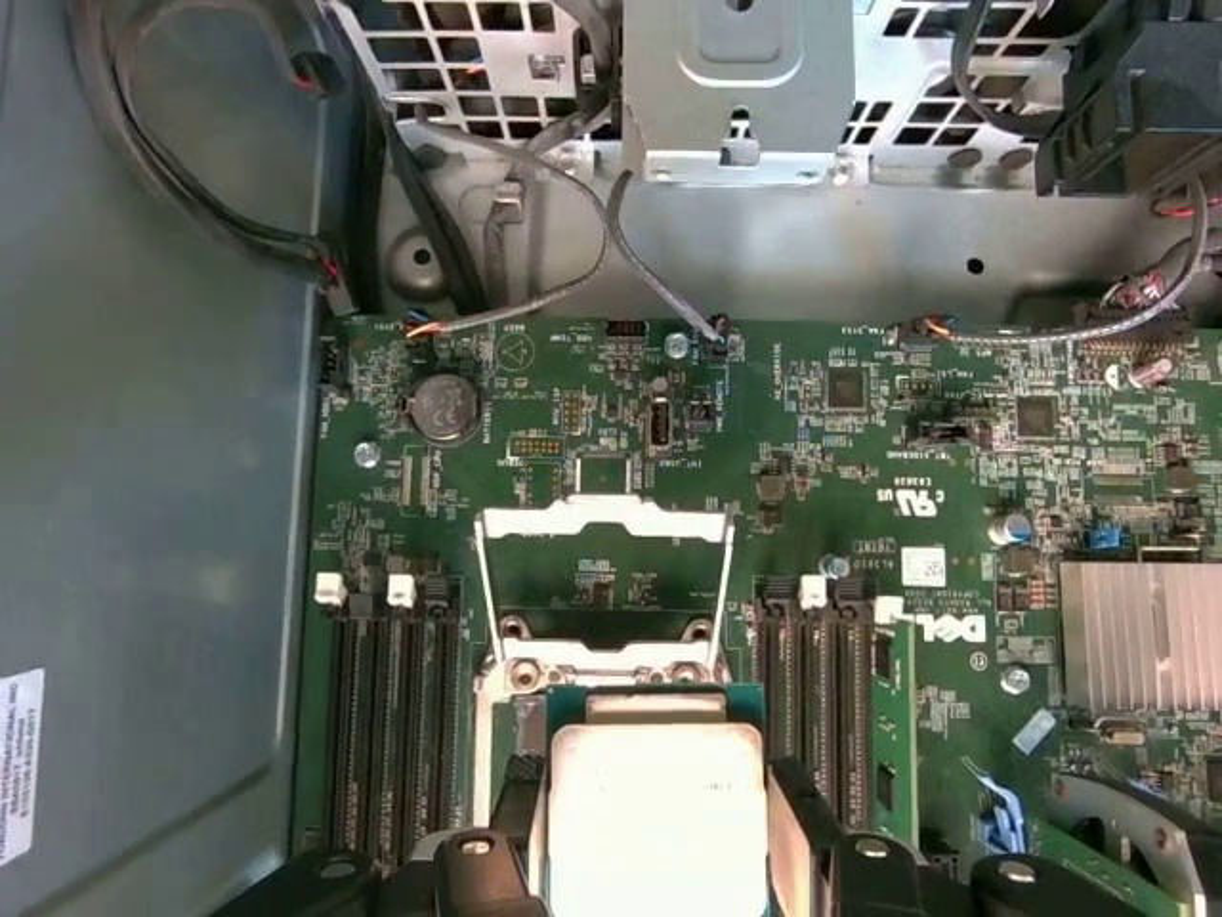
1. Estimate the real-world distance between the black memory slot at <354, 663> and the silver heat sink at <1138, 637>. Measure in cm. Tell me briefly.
Roughly 22.4cm in a straight line.
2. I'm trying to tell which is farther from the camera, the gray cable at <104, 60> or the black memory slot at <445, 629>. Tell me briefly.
The black memory slot is further.
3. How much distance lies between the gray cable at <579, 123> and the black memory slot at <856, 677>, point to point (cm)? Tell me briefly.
Straight line: 18.4cm.
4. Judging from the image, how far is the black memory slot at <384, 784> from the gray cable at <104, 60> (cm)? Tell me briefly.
Just about 18.6cm.
